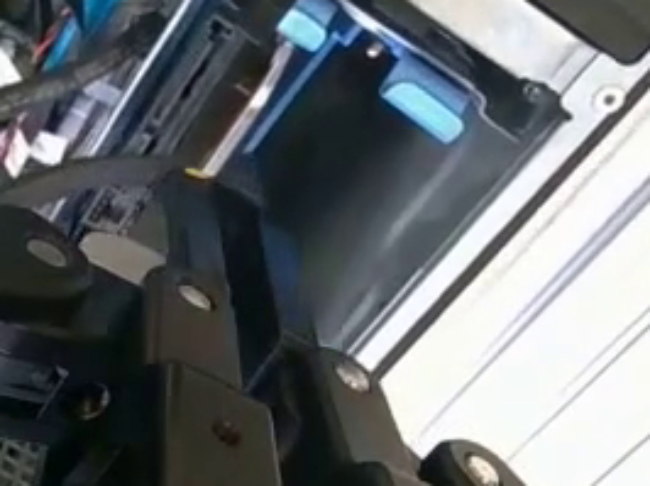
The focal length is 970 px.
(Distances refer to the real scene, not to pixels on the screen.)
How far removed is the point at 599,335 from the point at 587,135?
23.1 cm

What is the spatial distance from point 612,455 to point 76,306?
0.36 meters

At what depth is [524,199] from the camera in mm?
187

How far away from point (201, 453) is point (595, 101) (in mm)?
115

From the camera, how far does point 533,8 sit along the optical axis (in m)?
0.17

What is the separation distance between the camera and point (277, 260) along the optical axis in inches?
5.94

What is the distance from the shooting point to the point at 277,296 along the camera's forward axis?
0.14 metres

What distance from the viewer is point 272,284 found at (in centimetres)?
14.3

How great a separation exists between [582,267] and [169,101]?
0.755 feet

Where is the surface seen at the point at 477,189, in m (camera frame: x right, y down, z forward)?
(0.029, -0.010, 0.198)

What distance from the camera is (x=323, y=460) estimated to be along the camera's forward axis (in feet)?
0.37

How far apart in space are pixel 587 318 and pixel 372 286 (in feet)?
0.64

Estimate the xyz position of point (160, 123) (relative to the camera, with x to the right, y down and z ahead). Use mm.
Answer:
(-34, -24, 196)

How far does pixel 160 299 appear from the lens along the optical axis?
0.11 meters

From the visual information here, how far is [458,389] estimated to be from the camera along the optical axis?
409 mm

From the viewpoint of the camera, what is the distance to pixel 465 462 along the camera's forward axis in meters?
0.12

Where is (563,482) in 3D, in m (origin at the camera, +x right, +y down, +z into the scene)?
(0.101, 0.103, 0.430)

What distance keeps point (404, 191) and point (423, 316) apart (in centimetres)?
4.6
